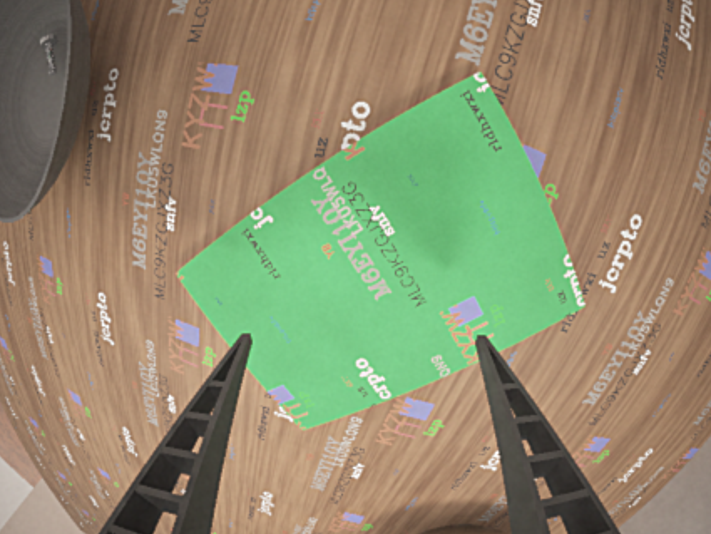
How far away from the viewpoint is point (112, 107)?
17.5 cm

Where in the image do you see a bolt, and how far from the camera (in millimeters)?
(49,46), 148 millimeters

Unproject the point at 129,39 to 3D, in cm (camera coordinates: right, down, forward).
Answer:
(-14.4, -14.7, 15.8)

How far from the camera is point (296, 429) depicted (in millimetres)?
242

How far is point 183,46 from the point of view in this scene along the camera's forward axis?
0.518 feet

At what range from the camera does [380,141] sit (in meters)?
0.156

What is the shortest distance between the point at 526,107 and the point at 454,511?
32.8 centimetres

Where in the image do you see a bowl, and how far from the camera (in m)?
(29,96), 0.172 m

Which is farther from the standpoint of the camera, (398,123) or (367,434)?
(367,434)

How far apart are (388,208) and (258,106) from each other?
0.290ft

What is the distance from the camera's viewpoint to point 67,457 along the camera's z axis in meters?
0.370

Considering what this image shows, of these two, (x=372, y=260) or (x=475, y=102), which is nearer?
(x=475, y=102)

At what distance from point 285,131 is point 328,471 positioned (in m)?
0.256

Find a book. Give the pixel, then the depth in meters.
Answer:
(390, 261), 0.176 meters

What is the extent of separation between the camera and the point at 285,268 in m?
0.185

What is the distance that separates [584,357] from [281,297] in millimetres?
197

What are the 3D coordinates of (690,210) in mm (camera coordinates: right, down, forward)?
(211, -39, 146)

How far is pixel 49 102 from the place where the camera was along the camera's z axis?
173 millimetres

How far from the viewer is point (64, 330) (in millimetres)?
253
